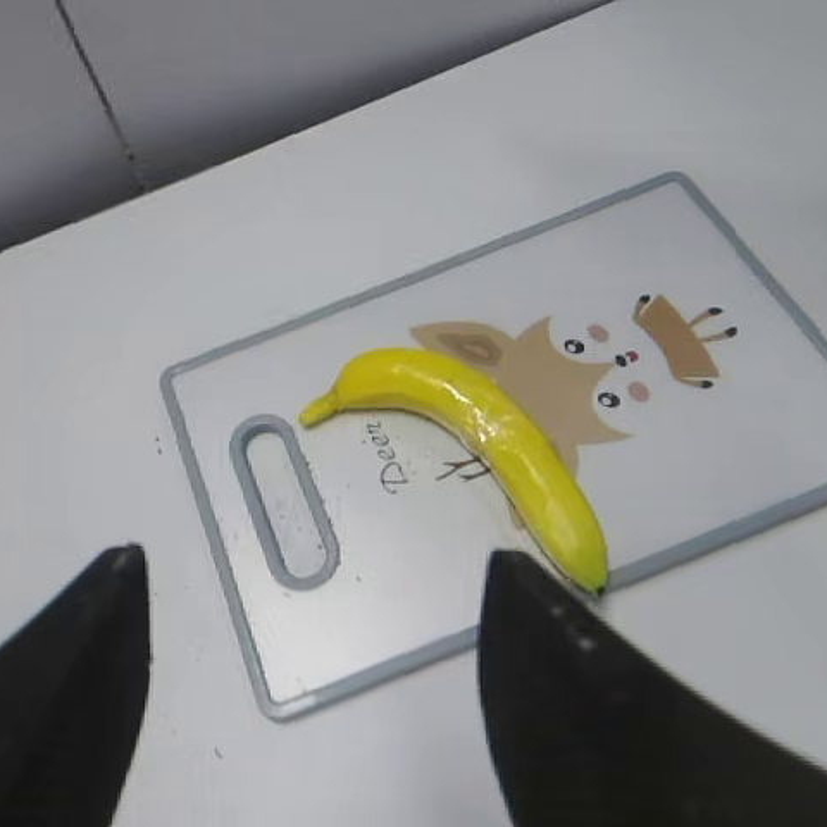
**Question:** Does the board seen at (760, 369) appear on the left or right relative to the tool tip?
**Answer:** Right

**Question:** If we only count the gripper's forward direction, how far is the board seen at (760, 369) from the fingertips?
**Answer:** 34.9 cm

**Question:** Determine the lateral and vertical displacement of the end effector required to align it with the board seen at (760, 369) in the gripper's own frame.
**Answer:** 25.2 cm right; 8.4 cm down

